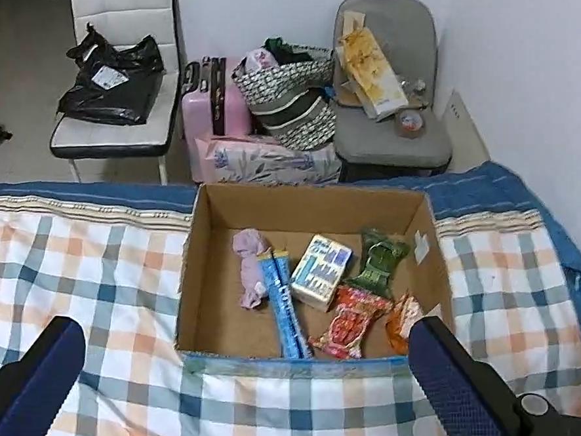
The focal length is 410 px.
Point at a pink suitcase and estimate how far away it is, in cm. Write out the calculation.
Pixel: (206, 118)
Opposite edges: (182, 124), (248, 111)
Size in pixels = √((248 - 182)² + (124 - 111)²) = 67 px
Physical size ≈ 22.2 cm
Depth = focal length × physical size / size in pixels = 410 × 22.2 / 67 = 135.9 cm
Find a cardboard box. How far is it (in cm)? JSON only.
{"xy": [290, 216], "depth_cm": 61.2}
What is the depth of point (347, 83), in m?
1.321
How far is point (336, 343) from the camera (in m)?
0.495
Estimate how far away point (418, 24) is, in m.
1.209
